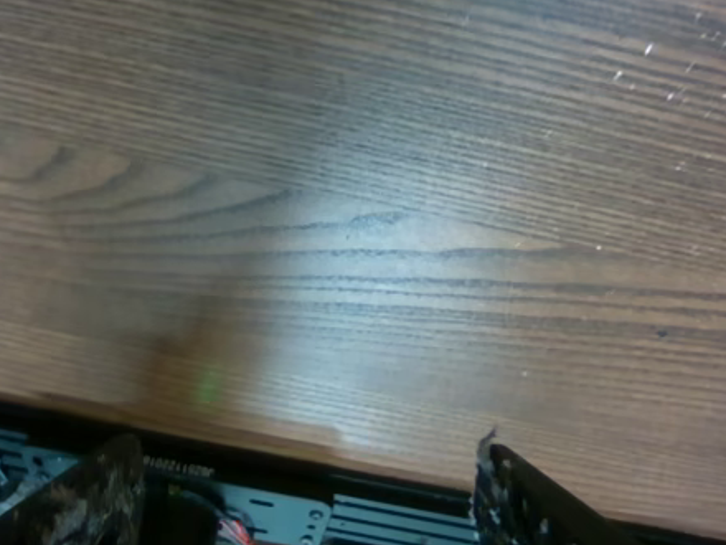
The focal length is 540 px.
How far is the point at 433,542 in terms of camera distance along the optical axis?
37.5 centimetres

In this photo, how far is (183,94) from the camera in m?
0.195

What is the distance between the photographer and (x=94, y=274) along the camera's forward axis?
25.7cm

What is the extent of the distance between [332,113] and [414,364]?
14.3 centimetres

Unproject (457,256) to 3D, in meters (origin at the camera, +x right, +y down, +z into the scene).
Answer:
(0.040, -0.007, 0.238)

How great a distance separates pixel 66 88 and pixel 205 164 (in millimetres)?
58

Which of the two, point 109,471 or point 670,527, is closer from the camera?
point 109,471

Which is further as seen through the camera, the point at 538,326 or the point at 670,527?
the point at 670,527

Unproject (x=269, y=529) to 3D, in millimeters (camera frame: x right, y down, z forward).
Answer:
(-66, 179, 368)

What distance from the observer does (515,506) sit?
0.079 metres

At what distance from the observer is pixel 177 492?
0.314m

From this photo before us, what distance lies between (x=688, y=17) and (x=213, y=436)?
320mm

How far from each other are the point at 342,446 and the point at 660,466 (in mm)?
189

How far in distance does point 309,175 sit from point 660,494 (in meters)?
0.304

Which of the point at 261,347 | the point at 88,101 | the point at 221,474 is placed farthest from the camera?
the point at 221,474

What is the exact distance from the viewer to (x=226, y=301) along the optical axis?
0.862ft

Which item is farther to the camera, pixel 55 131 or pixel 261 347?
pixel 261 347

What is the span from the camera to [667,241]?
0.745 feet

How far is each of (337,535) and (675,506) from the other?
0.222 meters

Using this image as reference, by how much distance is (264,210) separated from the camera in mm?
227

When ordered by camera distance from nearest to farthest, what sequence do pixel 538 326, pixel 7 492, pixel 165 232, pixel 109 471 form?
pixel 109 471 < pixel 165 232 < pixel 538 326 < pixel 7 492

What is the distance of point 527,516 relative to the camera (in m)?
0.076

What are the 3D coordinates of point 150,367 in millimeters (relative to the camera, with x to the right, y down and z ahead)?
(-123, 55, 301)
